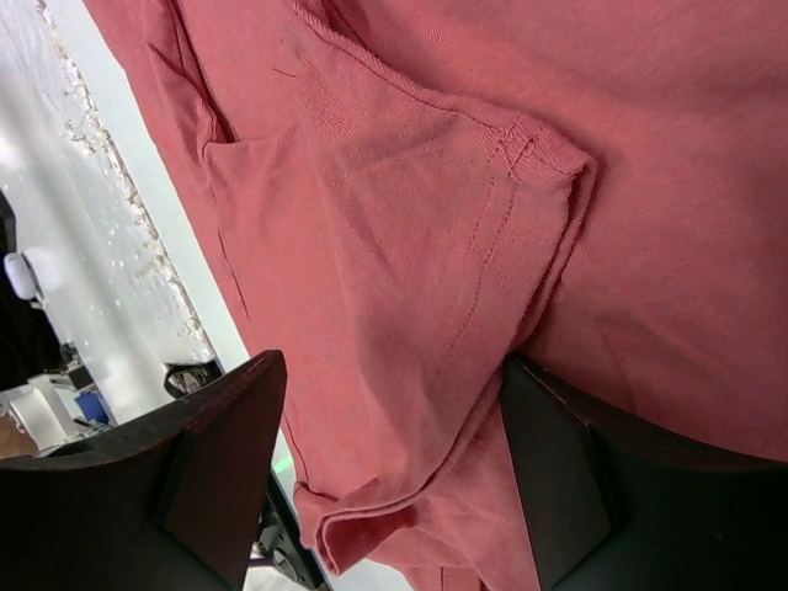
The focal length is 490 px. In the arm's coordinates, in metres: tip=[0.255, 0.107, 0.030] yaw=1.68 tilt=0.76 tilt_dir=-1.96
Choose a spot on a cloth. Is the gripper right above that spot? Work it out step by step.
Cloth: at (427, 190)
Spot straight below the gripper: (414, 343)
Error right in the picture ~ 0.000 m
Error up in the picture ~ 0.049 m
Picture right, in the arm's axes = (cos(yaw), sin(yaw)) = (cos(1.68), sin(1.68)) = (-0.109, 0.994)
Picture up, in the arm's axes = (-sin(yaw), cos(yaw)) = (-0.994, -0.109)
Move = error right * picture right + error up * picture up = 0.000 * (-0.109, 0.994) + 0.049 * (-0.994, -0.109) = (-0.049, -0.005) m
Target = tip + move = (0.255, 0.107) + (-0.049, -0.005) = (0.206, 0.102) m
Length of the move = sqrt((-0.049)**2 + (-0.005)**2) = 0.049 m
Lined up (within 0.02 m)? 0.049 >= 0.02, so no
